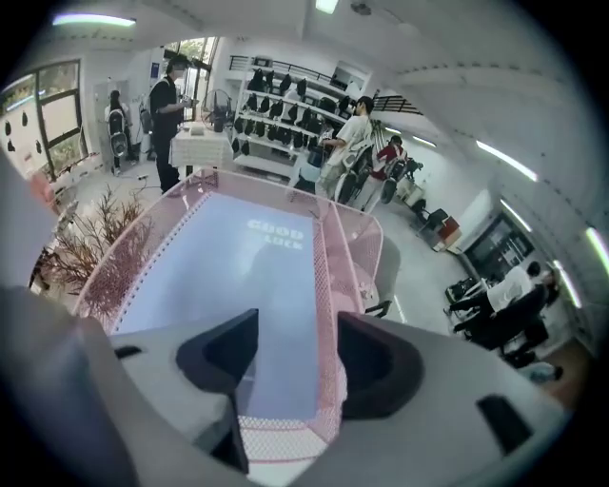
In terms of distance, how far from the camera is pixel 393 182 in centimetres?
206.5

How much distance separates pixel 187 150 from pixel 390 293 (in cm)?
241.2

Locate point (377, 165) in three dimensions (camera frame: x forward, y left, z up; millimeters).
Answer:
(2097, -1370, 1339)

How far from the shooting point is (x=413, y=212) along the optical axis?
13.063 ft

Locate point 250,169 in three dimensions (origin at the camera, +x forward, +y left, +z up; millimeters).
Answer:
(2698, 951, 1512)

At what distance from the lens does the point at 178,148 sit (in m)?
1.23

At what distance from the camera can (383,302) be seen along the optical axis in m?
0.73

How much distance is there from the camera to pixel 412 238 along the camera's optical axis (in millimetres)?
3123

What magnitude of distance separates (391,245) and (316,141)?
224.2 cm

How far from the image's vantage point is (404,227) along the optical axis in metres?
3.39

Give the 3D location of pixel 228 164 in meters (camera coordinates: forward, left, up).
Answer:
(1.711, 0.928, 1.081)

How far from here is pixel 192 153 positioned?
1373mm

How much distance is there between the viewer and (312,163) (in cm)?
187.3

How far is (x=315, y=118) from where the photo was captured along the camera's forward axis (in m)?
1.92
